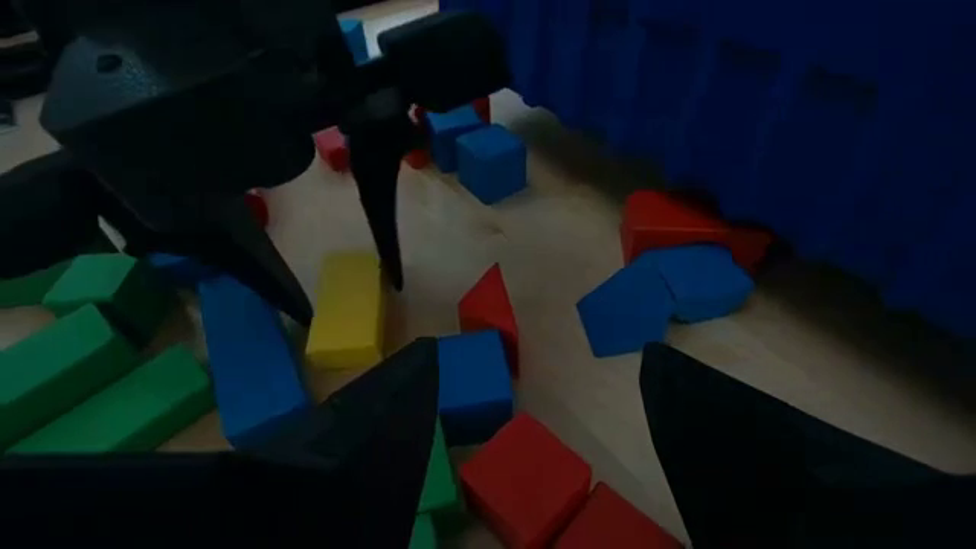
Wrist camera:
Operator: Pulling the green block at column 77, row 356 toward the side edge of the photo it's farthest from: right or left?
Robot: right
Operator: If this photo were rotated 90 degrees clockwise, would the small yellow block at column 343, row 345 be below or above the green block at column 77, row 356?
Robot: below
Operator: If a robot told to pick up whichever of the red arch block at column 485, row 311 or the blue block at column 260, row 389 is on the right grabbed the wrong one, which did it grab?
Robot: the blue block
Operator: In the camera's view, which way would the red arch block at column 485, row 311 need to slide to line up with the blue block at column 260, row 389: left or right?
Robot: left
